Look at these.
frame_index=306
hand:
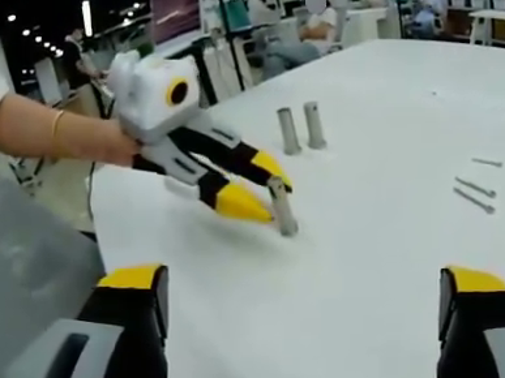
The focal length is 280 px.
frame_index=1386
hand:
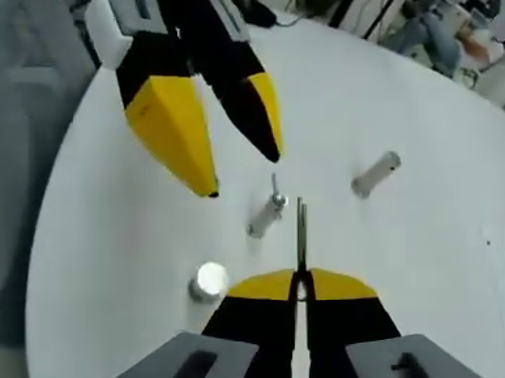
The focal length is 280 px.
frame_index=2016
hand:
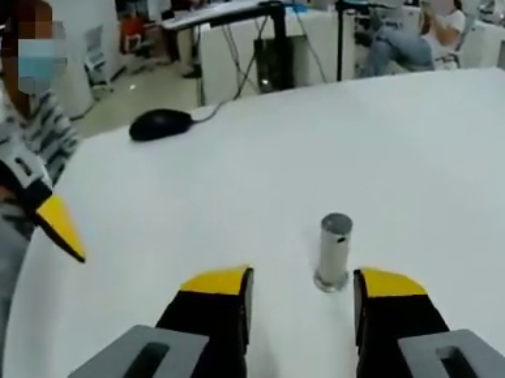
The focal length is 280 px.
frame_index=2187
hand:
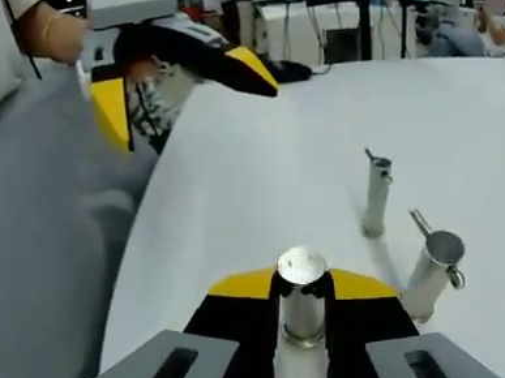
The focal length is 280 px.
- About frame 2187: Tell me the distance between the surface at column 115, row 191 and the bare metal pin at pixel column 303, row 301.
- Roughly 9.6 inches.
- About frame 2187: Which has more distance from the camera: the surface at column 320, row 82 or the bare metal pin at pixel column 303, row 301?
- The surface at column 320, row 82.
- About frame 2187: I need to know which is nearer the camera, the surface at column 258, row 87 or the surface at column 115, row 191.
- The surface at column 258, row 87.
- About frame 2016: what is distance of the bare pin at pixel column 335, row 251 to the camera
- Roughly 6.4 inches.
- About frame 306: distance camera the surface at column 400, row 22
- Roughly 114.4 inches.
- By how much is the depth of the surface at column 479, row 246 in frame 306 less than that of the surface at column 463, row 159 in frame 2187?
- 2.0 inches.
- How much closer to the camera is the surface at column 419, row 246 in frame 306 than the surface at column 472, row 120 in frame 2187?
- 2.9 inches.
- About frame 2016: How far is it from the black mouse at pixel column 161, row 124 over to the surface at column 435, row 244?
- Roughly 15.7 inches.
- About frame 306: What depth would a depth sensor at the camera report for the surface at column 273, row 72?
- Roughly 89.9 inches.
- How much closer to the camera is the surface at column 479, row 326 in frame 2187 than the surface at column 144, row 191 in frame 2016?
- 8.1 inches.
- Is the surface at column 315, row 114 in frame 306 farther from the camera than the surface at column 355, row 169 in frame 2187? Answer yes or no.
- Yes.
